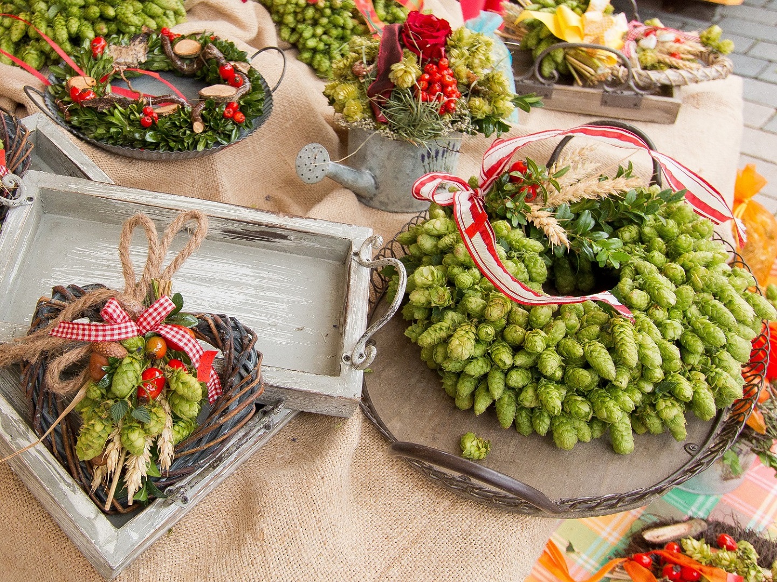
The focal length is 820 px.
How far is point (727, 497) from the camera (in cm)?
110.4
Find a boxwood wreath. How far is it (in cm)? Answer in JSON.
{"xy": [163, 110], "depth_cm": 95.2}
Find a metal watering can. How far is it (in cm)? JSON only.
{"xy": [382, 167], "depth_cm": 97.3}
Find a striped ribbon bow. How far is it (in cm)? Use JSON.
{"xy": [494, 170], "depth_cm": 86.8}
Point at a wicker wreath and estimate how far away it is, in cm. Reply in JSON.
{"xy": [185, 451], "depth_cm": 65.5}
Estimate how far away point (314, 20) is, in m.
1.185
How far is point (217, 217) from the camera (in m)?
0.809
